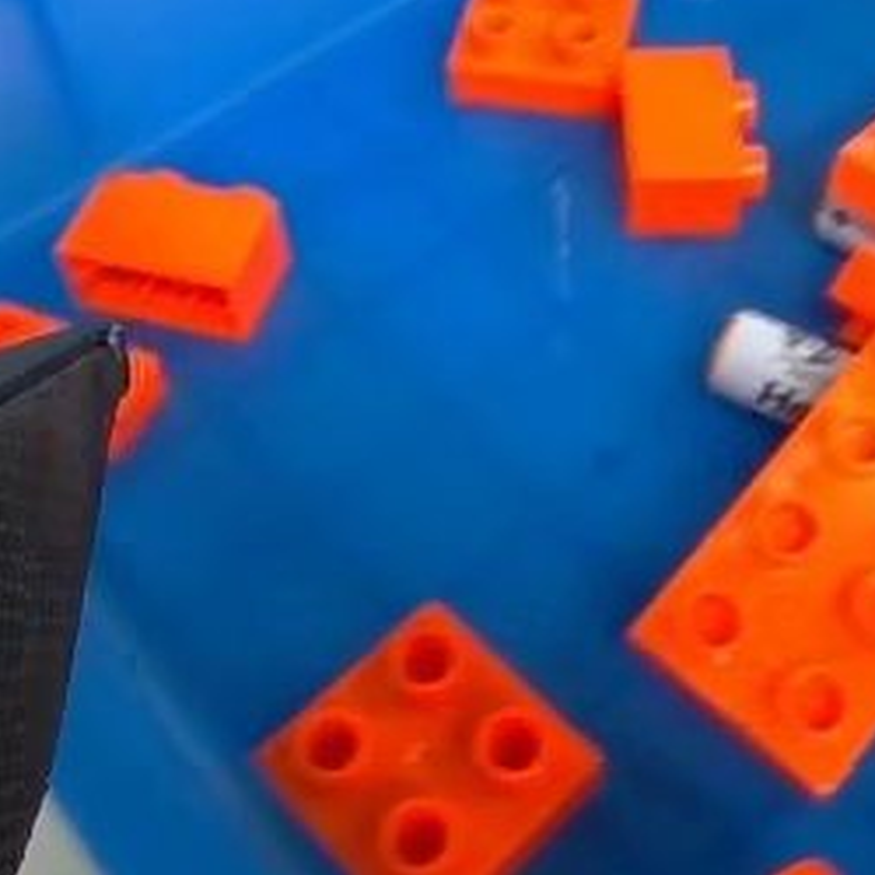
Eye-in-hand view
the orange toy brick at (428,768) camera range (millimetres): 162
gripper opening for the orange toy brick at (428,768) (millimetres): 30
